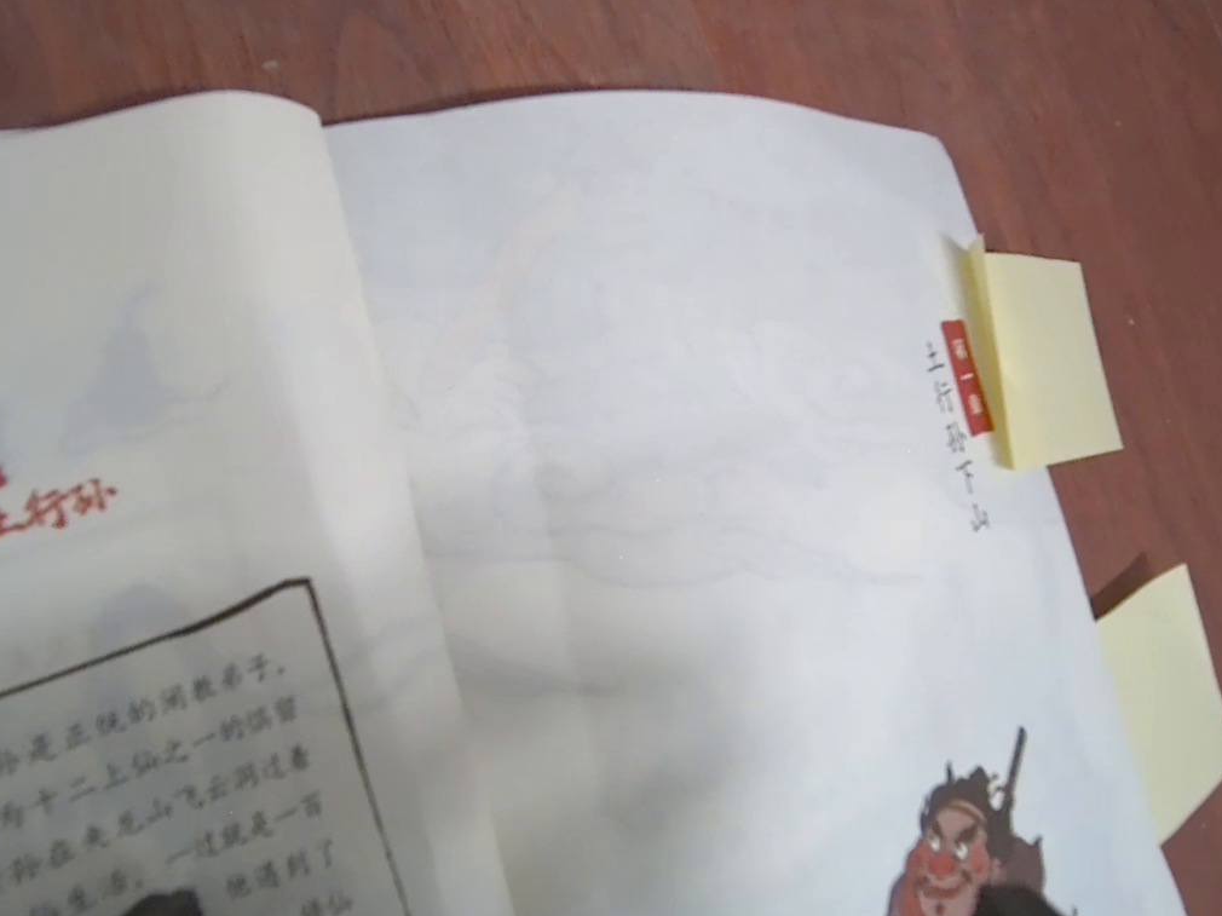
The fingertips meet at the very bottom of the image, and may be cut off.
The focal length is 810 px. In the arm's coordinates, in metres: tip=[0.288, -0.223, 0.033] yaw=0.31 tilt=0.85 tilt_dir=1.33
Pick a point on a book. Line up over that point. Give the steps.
Book: pixel (644, 461)
Going straight down, the gripper lands at: (509, 857)
Gap right in the picture ≈ 0.022 m
Gap up in the picture ≈ 0.057 m
Picture right, in the arm's axes = (cos(yaw), sin(yaw)) = (cos(0.31), sin(0.31)) = (0.952, 0.305)
Picture up, in the arm's axes = (-sin(yaw), cos(yaw)) = (-0.305, 0.952)
Move = gap right · picture right + gap up · picture up = 0.022 · (0.952, 0.305) + 0.057 · (-0.305, 0.952) = (0.004, 0.061) m
New position = tip + move = (0.288, -0.223) + (0.004, 0.061) = (0.292, -0.162) m
Length of the move = √(0.004² + 0.061²) = 0.061 m
Lined up before the move (within 0.02 m)? 0.061 ≥ 0.02, so no
